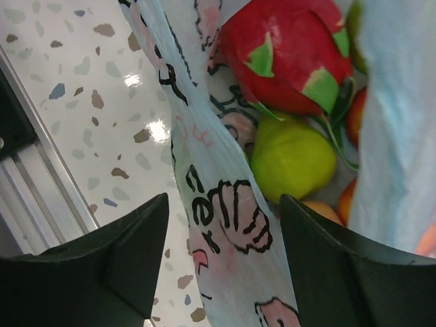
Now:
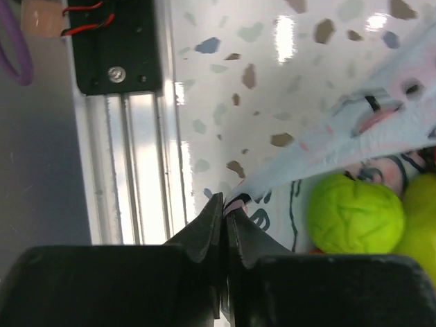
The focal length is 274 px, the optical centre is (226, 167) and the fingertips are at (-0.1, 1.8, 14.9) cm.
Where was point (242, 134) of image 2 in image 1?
[111, 145]
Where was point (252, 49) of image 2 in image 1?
[89, 79]
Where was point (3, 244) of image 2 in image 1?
out of view
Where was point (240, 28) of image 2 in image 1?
[74, 67]
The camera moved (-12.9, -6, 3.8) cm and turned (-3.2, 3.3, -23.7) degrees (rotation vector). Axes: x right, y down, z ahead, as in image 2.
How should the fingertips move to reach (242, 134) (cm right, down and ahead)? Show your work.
Same point in image 1: (111, 145)
Lens distortion: small
Without the rotation = (111, 145) rotated by (3.2, -3.3, 23.7) degrees = (114, 80)
Shift in x = 114 - 242 = -128 px
Pixels from centre = 114 - 226 = -112 px
Depth = (focal length × move right - pixels from centre × move ahead) / shift = (274 × (-12.9) - (-112) × 3.8) / (-128) = (-3534.6 - (-425.6)) / (-128) = -3109 / (-128) = 24.3 cm
Right of the camera = (x - centre x) × depth / focal length = (242 - 226) × 24.3 / 274 = 1.4 cm
Down from the camera = (y - centre y) × depth / focal length = (134 - 167) × 24.3 / 274 = -2.9 cm
Offset = (right, down, depth) - fingertips = (1.4, -2.9, 24.3) - (-0.1, 1.8, 14.9) = (1.5, -4.7, 9.4) cm
Between the fingers? no
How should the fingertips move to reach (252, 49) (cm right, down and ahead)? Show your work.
Same point in image 1: (89, 79)
Lens distortion: small
Without the rotation = (89, 79) rotated by (3.2, -3.3, 23.7) degrees = (119, 6)
Shift in x = 119 - 252 = -133 px
Pixels from centre = 119 - 226 = -107 px
Depth = (focal length × move right - pixels from centre × move ahead) / shift = (274 × (-12.9) - (-107) × 3.8) / (-133) = (-3534.6 - (-406.6)) / (-133) = -3128 / (-133) = 23.5 cm
Right of the camera = (x - centre x) × depth / focal length = (252 - 226) × 23.5 / 274 = 2.2 cm
Down from the camera = (y - centre y) × depth / focal length = (49 - 167) × 23.5 / 274 = -10.1 cm
Offset = (right, down, depth) - fingertips = (2.2, -10.1, 23.5) - (-0.1, 1.8, 14.9) = (2.3, -11.9, 8.6) cm
Between the fingers? no
